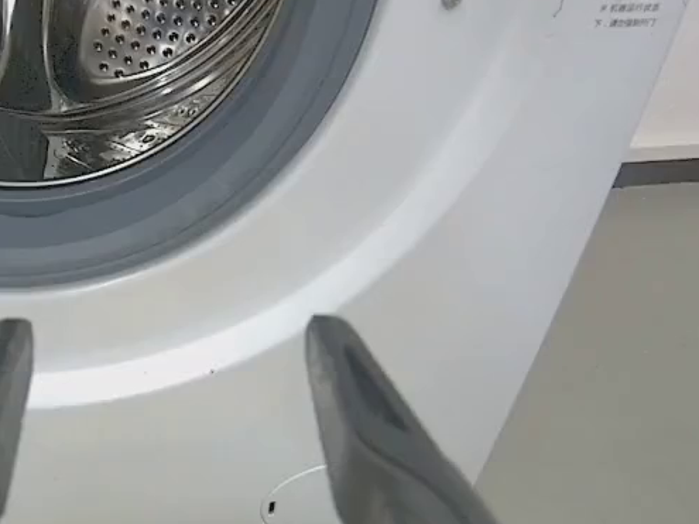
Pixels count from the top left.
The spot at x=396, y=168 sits 37.7 cm from the camera.
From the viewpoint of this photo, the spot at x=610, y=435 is 75.5 cm away.
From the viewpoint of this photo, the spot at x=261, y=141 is 34.4 cm away.
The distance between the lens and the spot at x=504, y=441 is 72.7 cm.
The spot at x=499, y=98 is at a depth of 35.5 cm.
